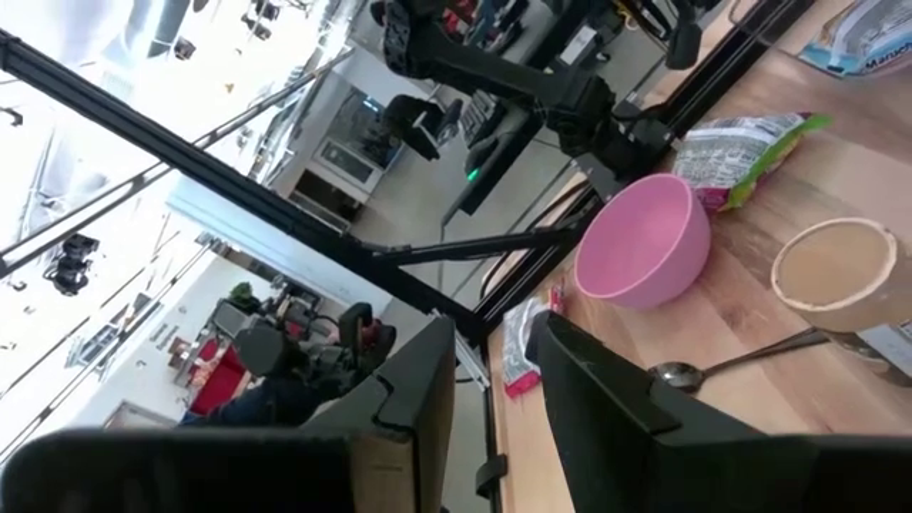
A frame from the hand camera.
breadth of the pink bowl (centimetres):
14.3
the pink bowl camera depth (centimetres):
52.0
